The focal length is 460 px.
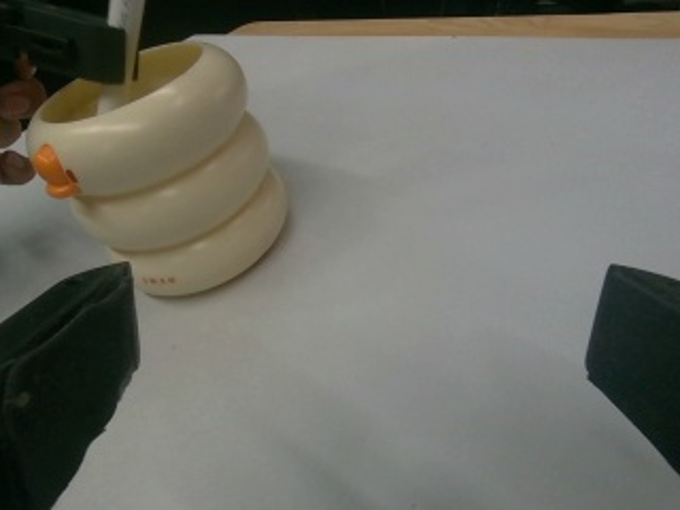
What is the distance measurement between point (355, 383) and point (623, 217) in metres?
0.14

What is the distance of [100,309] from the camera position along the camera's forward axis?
7.1 cm

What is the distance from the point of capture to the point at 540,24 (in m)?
0.43

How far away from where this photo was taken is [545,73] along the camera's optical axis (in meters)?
0.32

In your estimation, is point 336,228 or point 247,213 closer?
point 247,213

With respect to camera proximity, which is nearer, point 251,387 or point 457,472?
point 457,472

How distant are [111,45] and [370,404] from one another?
0.18 m

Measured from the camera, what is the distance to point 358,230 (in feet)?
0.81

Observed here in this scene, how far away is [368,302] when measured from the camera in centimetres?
20.8

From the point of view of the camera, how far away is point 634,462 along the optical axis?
0.14 meters

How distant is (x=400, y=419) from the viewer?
165 mm

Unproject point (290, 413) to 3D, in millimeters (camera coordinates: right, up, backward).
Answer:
(-19, -61, -176)

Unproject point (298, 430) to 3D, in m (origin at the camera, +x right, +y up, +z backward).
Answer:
(-0.016, -0.065, -0.170)

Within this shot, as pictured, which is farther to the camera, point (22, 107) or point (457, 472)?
point (22, 107)

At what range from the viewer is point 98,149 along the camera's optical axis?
6.73 inches

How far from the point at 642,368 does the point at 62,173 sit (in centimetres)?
19.3

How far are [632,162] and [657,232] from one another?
0.05m

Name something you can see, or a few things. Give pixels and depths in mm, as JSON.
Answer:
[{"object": "cream ribbed cup", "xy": [173, 192], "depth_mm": 191}]
